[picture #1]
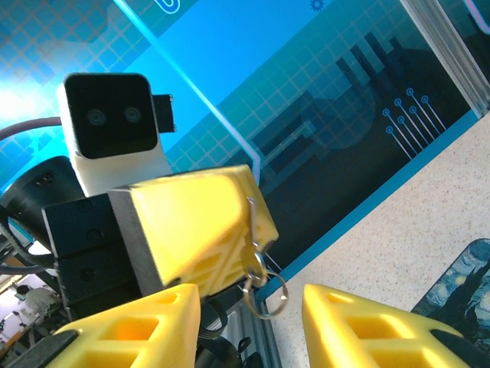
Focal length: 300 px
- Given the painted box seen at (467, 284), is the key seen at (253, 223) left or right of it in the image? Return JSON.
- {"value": "left"}
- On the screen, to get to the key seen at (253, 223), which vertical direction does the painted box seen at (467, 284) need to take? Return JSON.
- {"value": "up"}
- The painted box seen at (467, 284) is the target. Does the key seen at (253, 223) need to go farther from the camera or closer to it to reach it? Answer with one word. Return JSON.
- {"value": "farther"}
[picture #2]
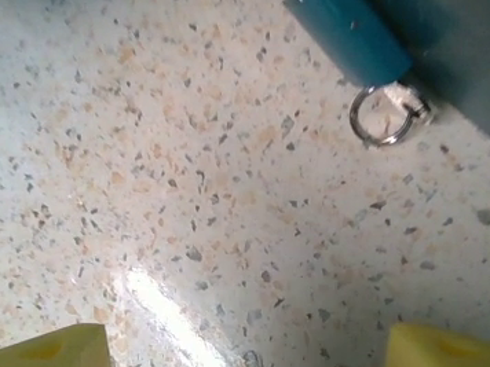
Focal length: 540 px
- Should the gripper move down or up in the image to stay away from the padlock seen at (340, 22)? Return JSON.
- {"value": "down"}
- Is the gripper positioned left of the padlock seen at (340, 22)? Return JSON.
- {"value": true}
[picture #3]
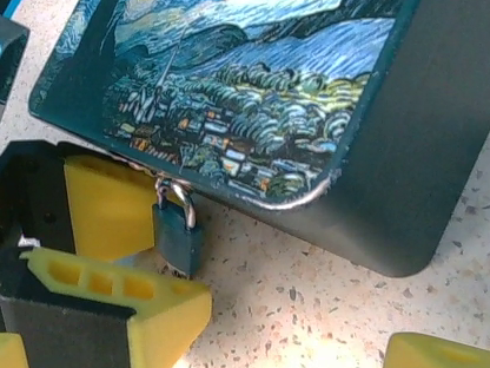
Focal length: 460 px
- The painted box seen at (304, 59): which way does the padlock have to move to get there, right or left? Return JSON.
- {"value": "right"}
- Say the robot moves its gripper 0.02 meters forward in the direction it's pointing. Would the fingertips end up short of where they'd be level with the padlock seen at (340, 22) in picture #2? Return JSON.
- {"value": true}
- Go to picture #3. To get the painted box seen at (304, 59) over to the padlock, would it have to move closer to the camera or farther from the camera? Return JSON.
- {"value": "farther"}
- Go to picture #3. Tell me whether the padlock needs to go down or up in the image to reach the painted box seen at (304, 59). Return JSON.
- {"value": "up"}
